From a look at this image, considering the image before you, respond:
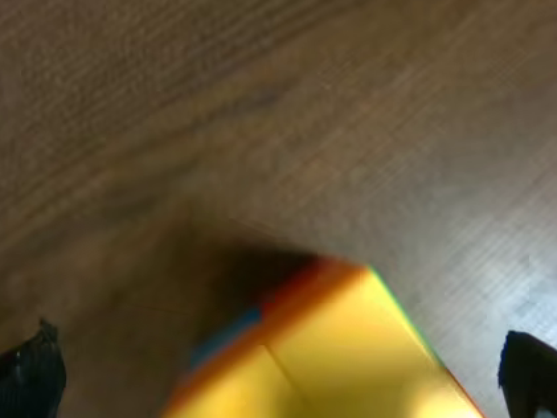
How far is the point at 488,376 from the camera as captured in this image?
0.438 ft

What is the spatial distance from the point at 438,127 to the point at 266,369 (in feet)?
0.315

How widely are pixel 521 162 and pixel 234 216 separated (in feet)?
0.308

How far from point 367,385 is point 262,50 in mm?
100

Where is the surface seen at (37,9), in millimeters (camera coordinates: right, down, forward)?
(-73, -61, 127)

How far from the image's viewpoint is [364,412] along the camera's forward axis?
3.18 inches

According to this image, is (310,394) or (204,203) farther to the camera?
(204,203)

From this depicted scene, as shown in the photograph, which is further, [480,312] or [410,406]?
[480,312]

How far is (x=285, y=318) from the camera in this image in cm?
8.5

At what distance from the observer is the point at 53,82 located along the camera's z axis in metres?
0.126

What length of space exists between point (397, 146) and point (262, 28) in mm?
56

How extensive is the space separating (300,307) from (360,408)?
0.84 inches

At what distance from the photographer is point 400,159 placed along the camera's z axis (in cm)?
13.5

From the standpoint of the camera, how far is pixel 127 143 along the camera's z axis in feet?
0.417

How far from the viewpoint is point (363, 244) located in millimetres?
132

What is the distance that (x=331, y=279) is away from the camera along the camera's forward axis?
3.65 inches

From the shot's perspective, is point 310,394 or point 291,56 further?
point 291,56

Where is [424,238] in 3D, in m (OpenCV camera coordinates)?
(0.045, 0.009, 0.134)

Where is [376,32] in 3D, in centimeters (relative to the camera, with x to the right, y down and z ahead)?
(3.1, -5.7, 13.7)

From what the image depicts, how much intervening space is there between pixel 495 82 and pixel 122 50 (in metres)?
0.119

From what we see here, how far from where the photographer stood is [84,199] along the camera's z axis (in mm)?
125
